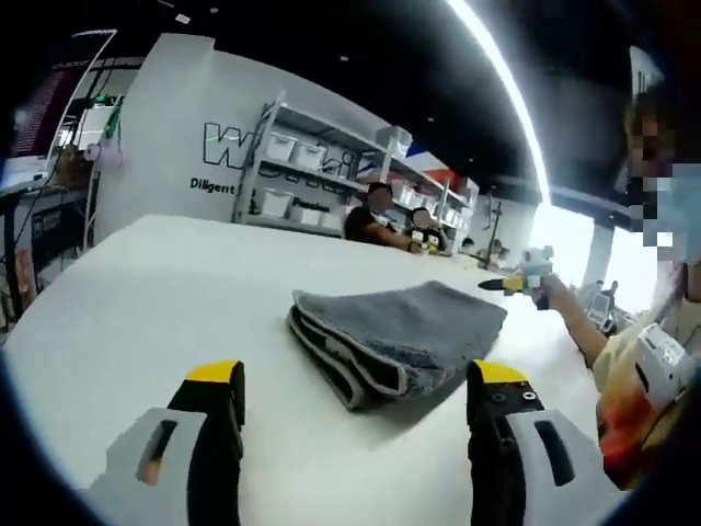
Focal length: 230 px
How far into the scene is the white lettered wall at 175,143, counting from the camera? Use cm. 162 centimeters
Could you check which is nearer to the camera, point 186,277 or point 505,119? point 186,277
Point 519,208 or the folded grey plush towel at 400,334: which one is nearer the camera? the folded grey plush towel at 400,334
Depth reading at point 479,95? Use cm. 199 centimeters
